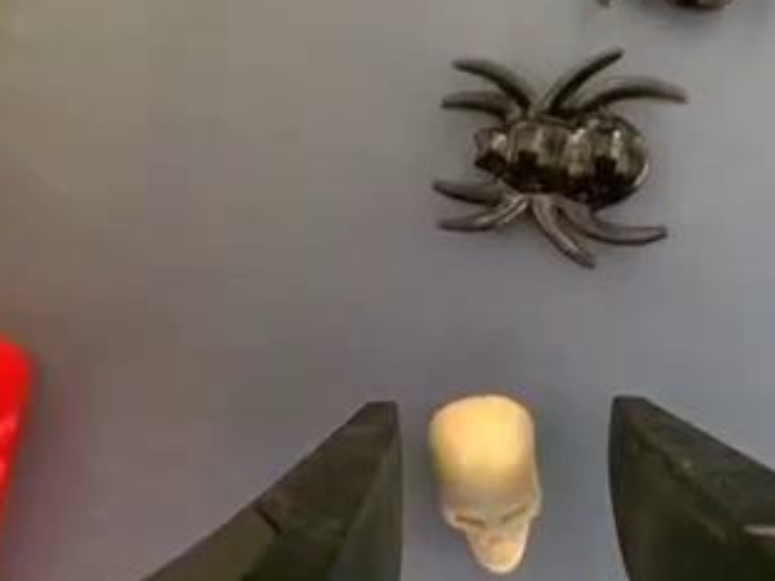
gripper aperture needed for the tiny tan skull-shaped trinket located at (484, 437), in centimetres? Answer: 1.3 cm.
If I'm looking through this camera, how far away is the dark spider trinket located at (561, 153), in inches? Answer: 4.3 in.
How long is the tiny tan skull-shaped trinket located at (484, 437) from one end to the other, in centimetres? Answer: 2.5 cm.
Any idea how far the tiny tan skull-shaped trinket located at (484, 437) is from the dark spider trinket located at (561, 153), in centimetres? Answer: 3.9 cm.
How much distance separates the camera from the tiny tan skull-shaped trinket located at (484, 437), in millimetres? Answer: 108 mm.
